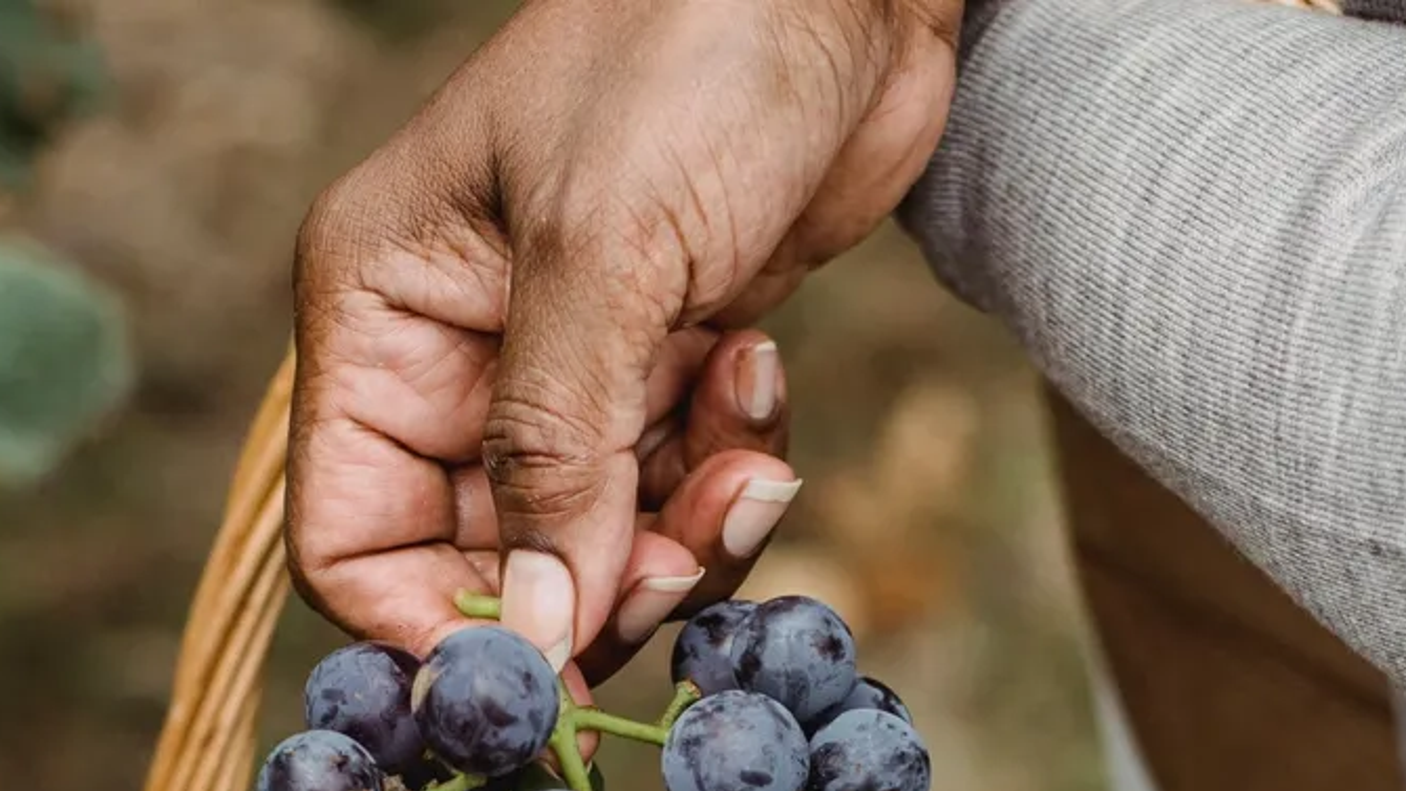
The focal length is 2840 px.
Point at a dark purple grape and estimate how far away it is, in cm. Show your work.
Location: (485, 701)
Opposite edges: (460, 630), (510, 773)
Span in the image = sqrt((510 - 460)^2 + (773 - 630)^2) = 151 px
Actual span: about 1.8 cm
Depth = focal length * actual span / span in the image = 2840 * 1.8 / 151 = 33.9 cm
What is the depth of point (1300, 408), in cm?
36.3
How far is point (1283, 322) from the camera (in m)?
0.365
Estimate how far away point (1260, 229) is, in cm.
37.1
